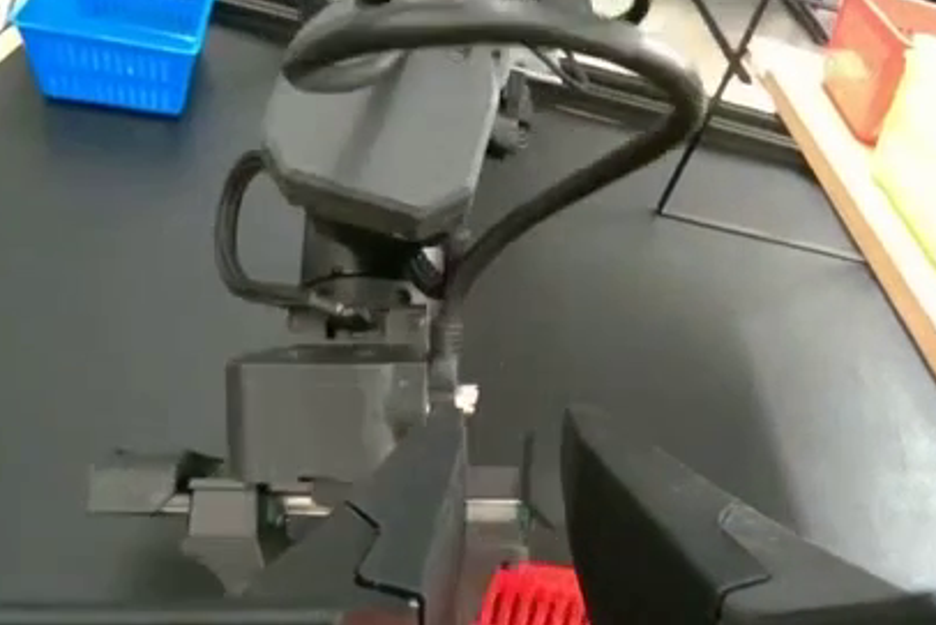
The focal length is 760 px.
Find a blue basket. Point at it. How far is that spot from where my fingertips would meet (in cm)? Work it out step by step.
Where the fingertips would meet: pixel (532, 451), depth ≈ 10.9 cm
Blue basket: pixel (118, 3), depth ≈ 59.2 cm
Ahead = object depth − fingertip depth = 59.2 − 10.9 = 48.3 cm
Right of the fingertips ≈ -28.0 cm
Down from the fingertips ≈ -27.1 cm
Total distance = √(ahead² + right² + down²) = √(48.3² + (-28.0)² + (-27.1)²) = 62.1 cm
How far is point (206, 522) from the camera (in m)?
0.232
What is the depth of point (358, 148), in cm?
18.8
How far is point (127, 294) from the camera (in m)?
0.397
